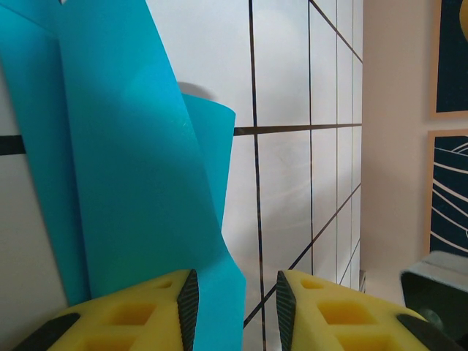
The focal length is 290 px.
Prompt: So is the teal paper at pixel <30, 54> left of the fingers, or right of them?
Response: left

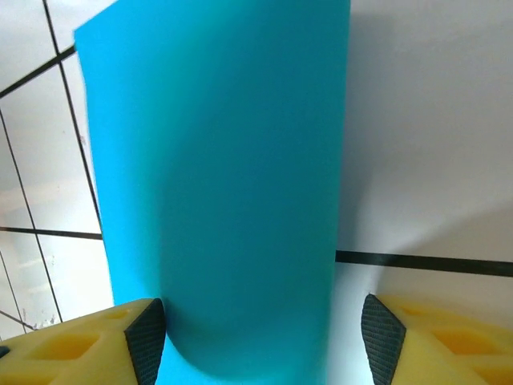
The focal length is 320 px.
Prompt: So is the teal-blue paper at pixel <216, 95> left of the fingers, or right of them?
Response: left

